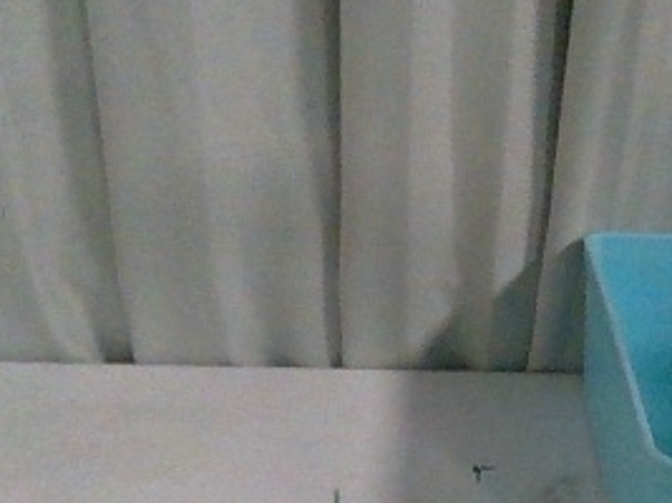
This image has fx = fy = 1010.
Input: Depth to the spot at pixel x=665, y=162, please. Answer in a sentence.
Output: Its depth is about 57 centimeters.
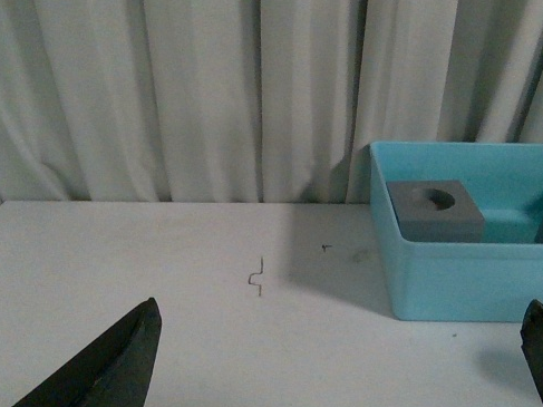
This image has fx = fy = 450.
Input: Depth to the spot at pixel x=362, y=333, please. Answer in a sentence.
Output: Its depth is about 44 centimeters.
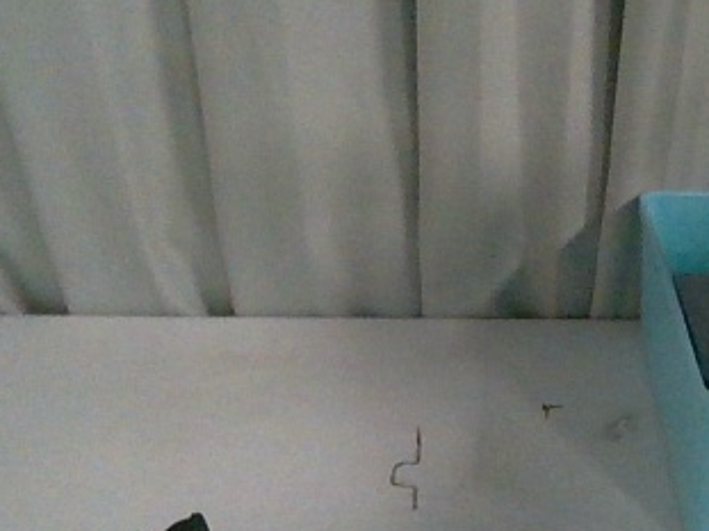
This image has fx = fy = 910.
Input: Depth to the spot at pixel x=381, y=119, please. Answer in a sentence.
Output: Its depth is about 59 centimeters.
